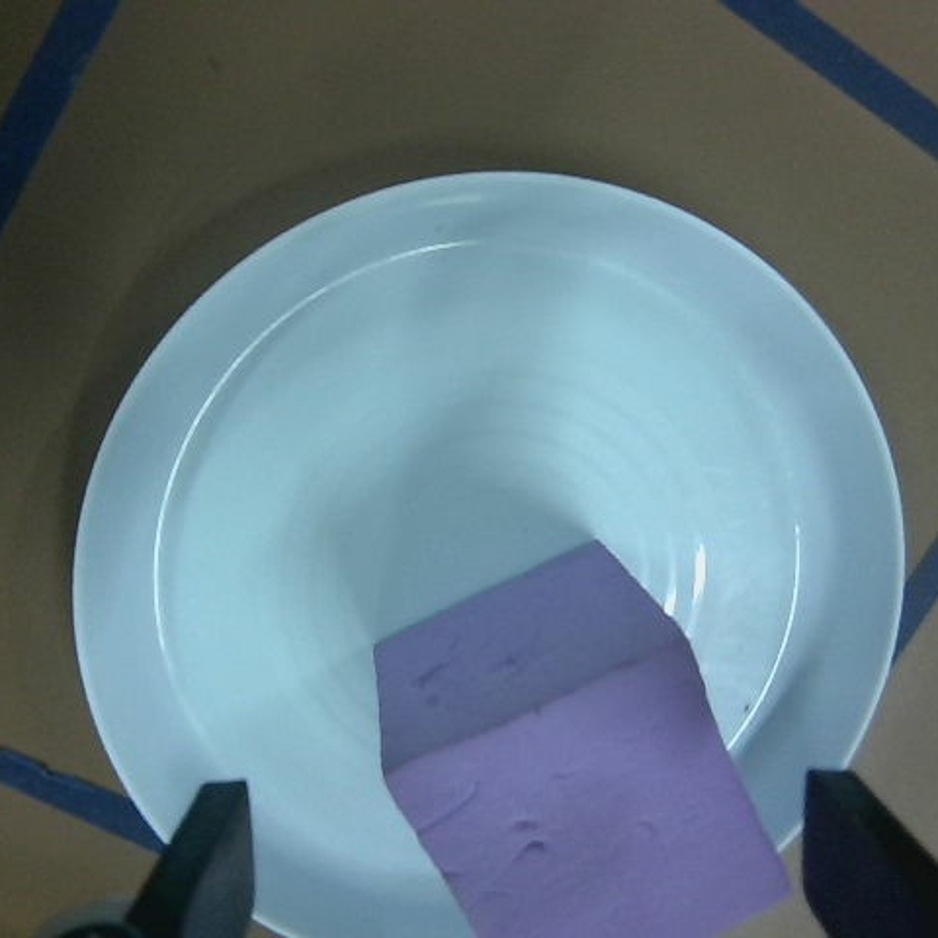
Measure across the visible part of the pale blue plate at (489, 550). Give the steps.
Physical size: about 18.7 cm
Edge pixels: (80, 663), (881, 427)
Apparent size = sqrt((881 - 80)^2 + (663 - 427)^2) = 835 px
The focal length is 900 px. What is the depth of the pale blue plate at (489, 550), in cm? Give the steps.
Distance from the camera = focal length * physical size / apparent size = 900 * 18.7 / 835 = 20.2 cm
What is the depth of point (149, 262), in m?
0.197
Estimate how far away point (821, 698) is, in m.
0.222
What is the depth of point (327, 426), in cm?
20.3
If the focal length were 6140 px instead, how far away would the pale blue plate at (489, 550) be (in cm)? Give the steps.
Distance from the camera = focal length * physical size / apparent size = 6140 * 18.7 / 835 = 137.5 cm
